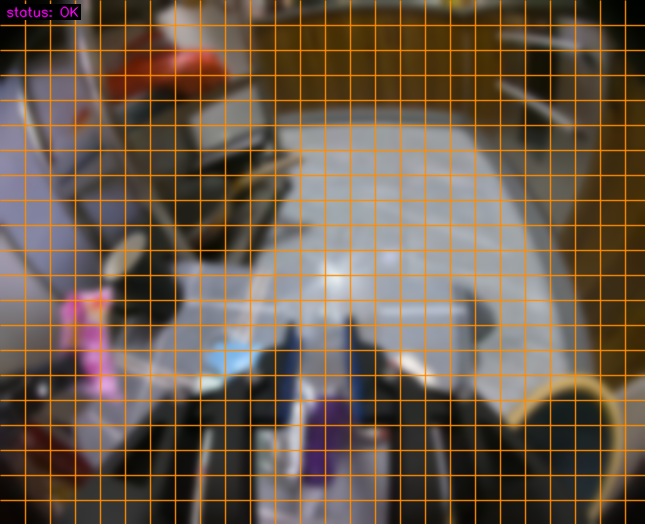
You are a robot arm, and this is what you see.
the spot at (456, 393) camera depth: 6.4 centimetres.
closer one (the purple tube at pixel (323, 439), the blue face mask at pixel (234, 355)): The purple tube.
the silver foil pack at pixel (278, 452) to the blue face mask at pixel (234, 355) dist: 10.7 centimetres.
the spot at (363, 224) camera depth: 71.6 centimetres.
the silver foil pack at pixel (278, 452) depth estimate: 17.5 centimetres.
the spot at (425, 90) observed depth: 104.6 centimetres.
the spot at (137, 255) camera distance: 26.7 centimetres.
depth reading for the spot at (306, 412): 19.8 centimetres.
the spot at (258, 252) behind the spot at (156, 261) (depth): 43.0 centimetres.
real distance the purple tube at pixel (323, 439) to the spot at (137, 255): 31.4 centimetres.
